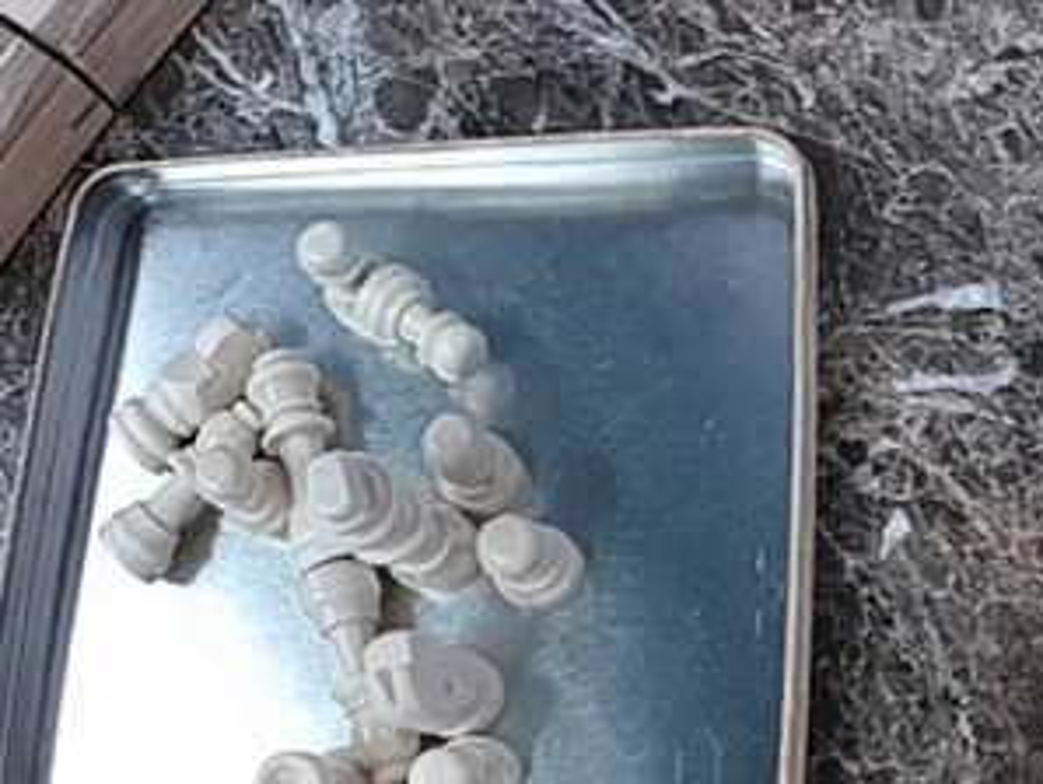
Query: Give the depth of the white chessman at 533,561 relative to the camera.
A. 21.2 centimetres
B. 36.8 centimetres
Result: A.
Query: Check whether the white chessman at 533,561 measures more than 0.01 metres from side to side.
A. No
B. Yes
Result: B.
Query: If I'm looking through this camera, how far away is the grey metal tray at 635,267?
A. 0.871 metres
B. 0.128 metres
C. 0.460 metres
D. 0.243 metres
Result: D.
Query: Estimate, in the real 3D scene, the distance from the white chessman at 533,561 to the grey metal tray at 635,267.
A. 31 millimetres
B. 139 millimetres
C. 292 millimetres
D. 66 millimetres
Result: D.
